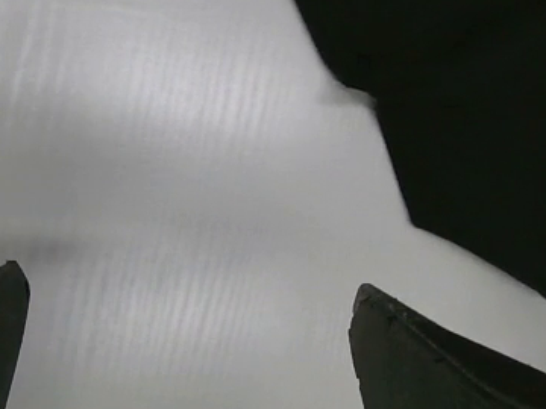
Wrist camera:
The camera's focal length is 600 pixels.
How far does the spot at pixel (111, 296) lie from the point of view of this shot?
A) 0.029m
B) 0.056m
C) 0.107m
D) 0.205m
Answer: D)
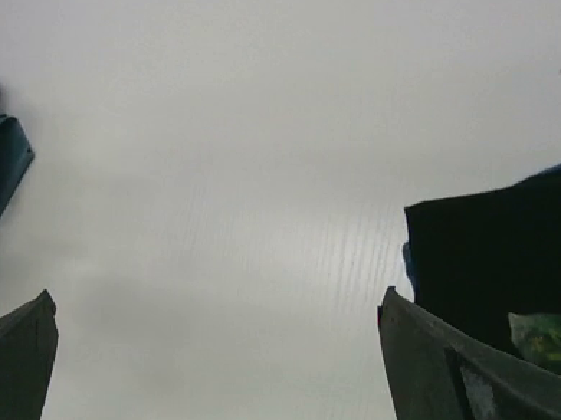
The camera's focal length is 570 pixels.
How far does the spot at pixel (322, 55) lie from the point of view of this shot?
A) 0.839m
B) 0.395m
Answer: B)
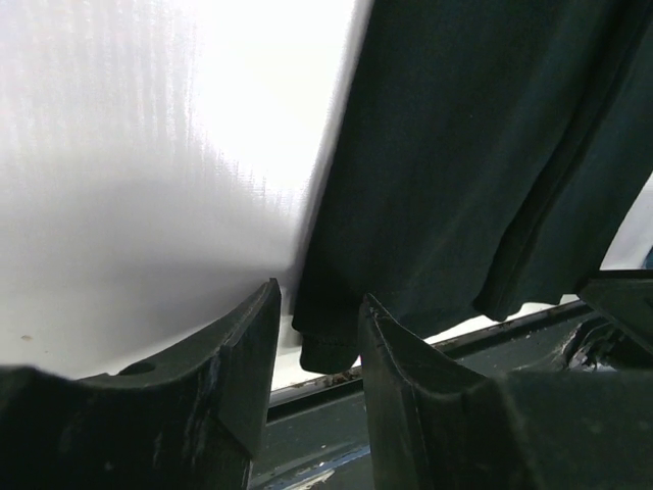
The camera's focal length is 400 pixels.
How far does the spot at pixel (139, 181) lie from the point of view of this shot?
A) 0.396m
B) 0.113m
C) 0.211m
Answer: B)
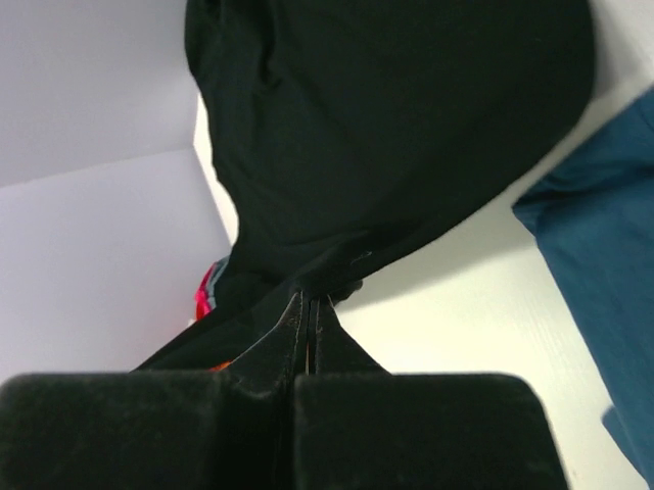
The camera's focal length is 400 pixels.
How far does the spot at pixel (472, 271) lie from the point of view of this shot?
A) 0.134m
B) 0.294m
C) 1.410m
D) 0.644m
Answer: B)
